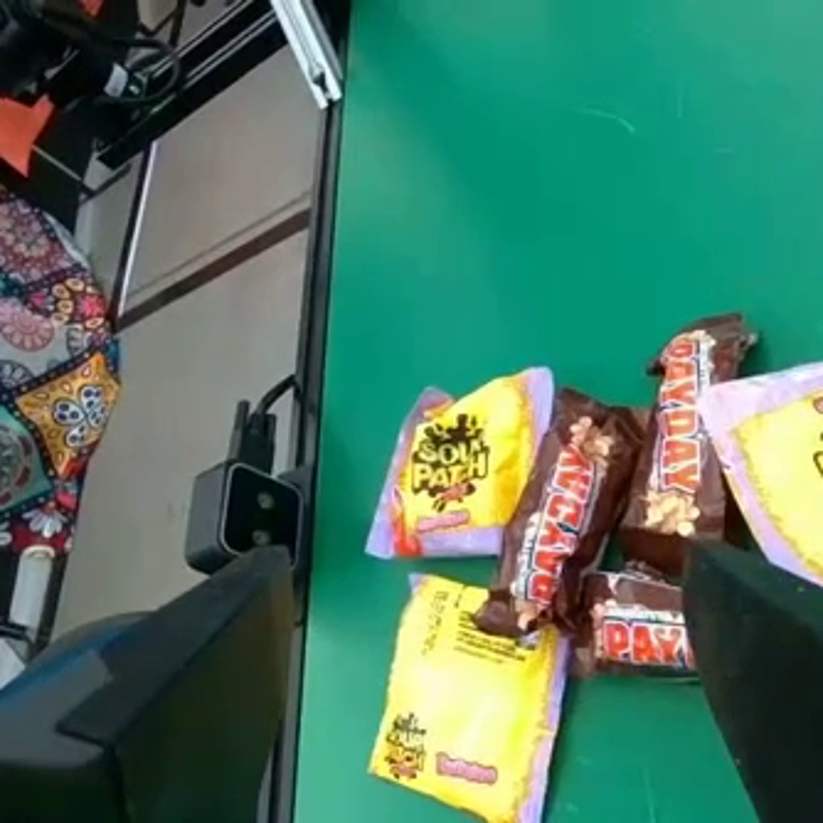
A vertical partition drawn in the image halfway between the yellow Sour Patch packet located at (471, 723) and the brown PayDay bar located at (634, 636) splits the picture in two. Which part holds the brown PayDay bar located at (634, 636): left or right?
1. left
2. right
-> 2
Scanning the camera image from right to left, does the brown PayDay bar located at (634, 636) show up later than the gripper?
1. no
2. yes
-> 1
